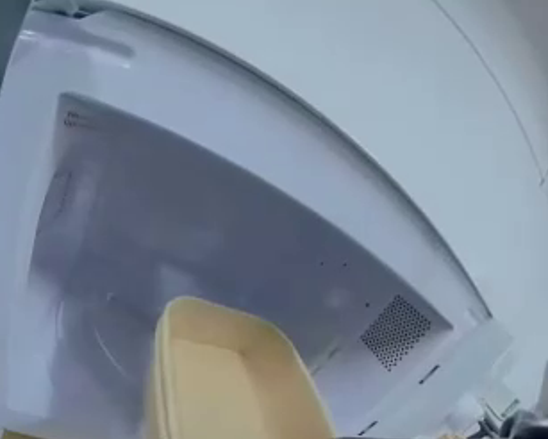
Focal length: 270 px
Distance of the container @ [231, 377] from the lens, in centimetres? 17.2 cm.
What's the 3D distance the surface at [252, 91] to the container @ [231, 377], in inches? 6.9 in.
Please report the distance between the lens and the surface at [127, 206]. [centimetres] 32.6 cm.
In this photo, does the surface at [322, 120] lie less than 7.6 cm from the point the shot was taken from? No.
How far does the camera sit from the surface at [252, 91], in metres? 0.098 m.
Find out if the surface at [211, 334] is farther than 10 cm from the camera Yes.
